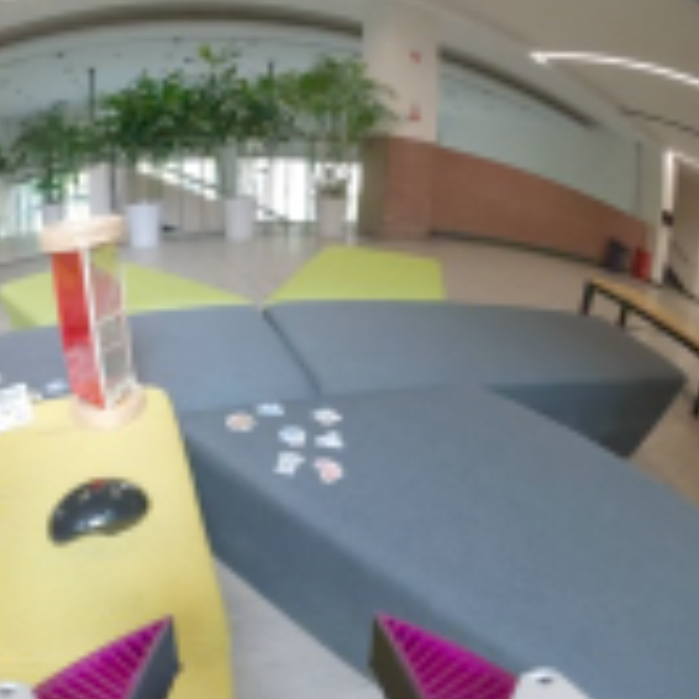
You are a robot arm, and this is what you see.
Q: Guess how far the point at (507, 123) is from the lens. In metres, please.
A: About 5.64 m
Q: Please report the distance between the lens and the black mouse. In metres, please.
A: About 0.35 m
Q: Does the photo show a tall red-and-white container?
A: Yes
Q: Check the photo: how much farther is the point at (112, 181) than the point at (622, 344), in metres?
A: About 2.84 m
